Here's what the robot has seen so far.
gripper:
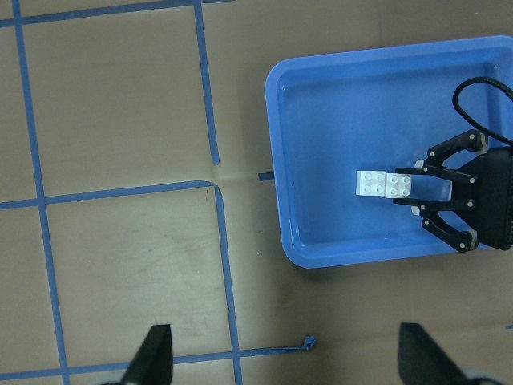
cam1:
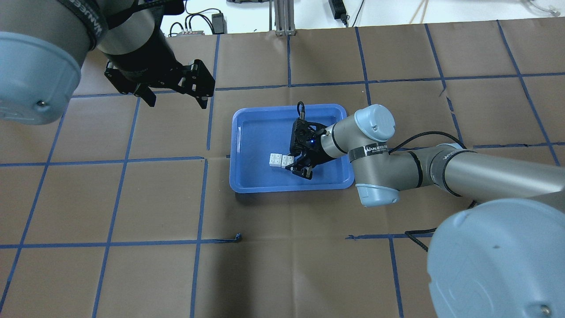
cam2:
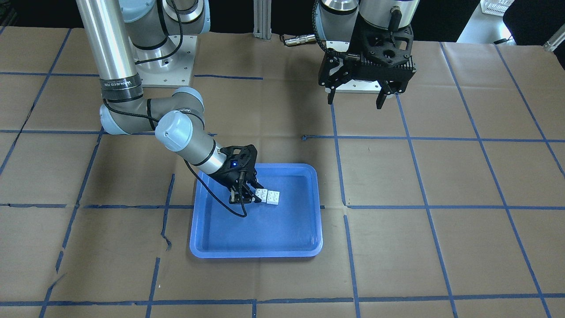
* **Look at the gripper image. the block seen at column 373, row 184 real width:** 3.3 cm
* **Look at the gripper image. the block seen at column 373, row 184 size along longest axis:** 6.9 cm
